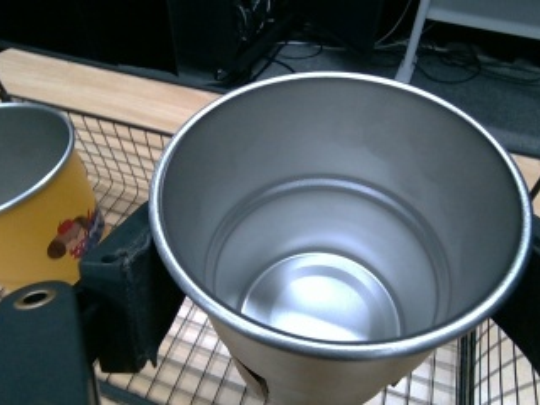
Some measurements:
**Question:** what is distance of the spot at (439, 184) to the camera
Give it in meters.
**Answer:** 0.09 meters

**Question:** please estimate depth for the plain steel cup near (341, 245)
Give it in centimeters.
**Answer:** 13 centimeters

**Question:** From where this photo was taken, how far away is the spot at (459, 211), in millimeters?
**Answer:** 85 millimeters

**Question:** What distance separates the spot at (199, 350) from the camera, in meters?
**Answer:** 0.23 meters

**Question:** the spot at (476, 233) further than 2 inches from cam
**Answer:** yes

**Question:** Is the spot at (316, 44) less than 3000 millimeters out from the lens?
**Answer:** yes

